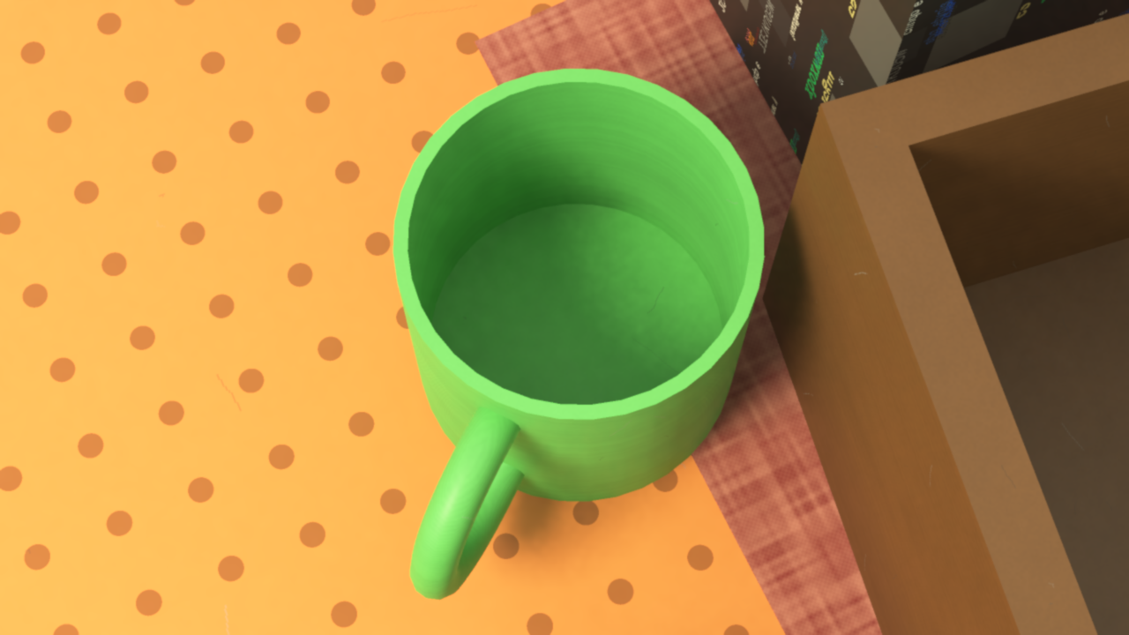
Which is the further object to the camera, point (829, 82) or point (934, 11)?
point (829, 82)

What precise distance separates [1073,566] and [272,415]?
0.19 meters

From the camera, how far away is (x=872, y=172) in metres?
0.39

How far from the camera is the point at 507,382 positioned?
1.620 feet

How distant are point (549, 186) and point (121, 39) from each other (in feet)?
0.39

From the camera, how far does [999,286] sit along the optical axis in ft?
1.65

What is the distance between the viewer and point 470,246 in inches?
19.79

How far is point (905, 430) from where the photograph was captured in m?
0.40

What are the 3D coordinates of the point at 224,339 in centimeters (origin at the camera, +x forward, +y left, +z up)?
(50.1, 8.1, -0.5)

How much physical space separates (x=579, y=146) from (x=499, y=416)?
76mm

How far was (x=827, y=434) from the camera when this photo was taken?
18.67 inches

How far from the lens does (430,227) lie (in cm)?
45.8

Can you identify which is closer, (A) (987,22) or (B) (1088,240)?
(A) (987,22)

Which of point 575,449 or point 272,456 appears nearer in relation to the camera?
point 575,449

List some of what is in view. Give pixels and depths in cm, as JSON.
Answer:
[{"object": "mug", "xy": [570, 296], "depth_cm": 50.0}]

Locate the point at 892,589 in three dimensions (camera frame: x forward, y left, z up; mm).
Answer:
(455, -71, -59)

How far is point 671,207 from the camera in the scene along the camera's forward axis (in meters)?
0.49

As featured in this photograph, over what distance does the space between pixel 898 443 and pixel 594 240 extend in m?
0.12
